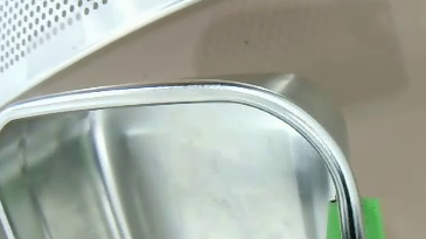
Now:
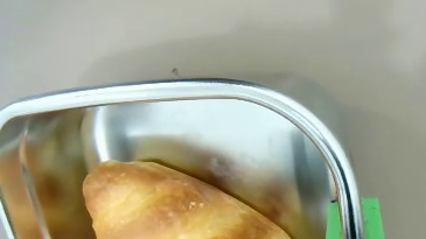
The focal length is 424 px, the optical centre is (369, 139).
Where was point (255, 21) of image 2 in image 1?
[289, 12]
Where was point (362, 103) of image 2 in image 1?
[351, 53]
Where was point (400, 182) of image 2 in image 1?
[377, 98]
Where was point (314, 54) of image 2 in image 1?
[323, 27]
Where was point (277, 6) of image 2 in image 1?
[300, 3]
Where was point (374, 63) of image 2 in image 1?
[356, 30]
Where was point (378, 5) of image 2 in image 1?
out of view
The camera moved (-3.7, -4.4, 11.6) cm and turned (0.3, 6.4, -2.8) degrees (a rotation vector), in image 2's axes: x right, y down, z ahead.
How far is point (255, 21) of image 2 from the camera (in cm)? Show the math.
In image 1: (289, 12)
Lens distortion: too large to triangulate
Depth by eye ≈ 15.0 cm
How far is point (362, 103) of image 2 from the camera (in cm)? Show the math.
In image 1: (351, 53)
Lens distortion: small
With the camera's turn undone = (351, 53) rotated by (-0.3, -6.4, 2.8) degrees = (307, 52)
Shift in x = 307 − 362 = -55 px
Pixels from centre = 307 − 369 = -62 px
Depth = (focal length × move right − pixels from centre × move ahead) ÷ shift = (424 × (-3.7) − (-62) × 11.6) ÷ (-55) = (-1568.8 − (-719.2)) ÷ (-55) = -849.6 ÷ (-55) = 15.4 cm
